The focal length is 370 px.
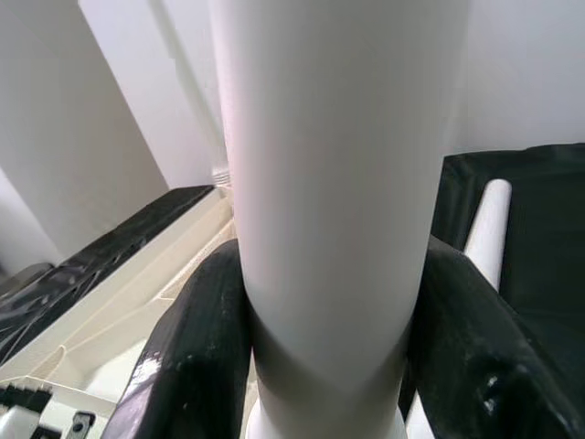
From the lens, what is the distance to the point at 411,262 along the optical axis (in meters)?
0.061

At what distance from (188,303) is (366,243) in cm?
3.1

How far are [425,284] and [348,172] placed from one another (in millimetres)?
27

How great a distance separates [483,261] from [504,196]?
0.482 ft

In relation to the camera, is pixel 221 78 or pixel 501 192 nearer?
pixel 221 78

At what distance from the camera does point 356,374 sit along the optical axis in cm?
6.5

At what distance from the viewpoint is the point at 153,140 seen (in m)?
0.841

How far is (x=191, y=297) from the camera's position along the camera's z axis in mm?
63

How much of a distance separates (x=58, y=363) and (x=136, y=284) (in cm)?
11.6

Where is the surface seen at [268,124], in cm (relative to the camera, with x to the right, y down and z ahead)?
(-0.4, -1.3, 5.4)

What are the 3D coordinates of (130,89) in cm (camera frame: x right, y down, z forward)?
(-35.6, -27.1, 80.0)

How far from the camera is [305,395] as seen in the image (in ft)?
0.224

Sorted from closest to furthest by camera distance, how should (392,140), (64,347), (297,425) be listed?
1. (392,140)
2. (297,425)
3. (64,347)

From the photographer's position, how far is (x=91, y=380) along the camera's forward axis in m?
0.334

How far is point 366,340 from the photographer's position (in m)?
0.062

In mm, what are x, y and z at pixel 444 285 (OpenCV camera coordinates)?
(26, 13, 63)

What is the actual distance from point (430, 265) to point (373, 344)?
0.059 ft

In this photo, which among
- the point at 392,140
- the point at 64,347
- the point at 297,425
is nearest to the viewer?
the point at 392,140

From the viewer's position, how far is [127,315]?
1.290ft

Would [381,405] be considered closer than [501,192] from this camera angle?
Yes

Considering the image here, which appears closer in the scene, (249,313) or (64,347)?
(249,313)

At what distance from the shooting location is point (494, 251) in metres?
0.329
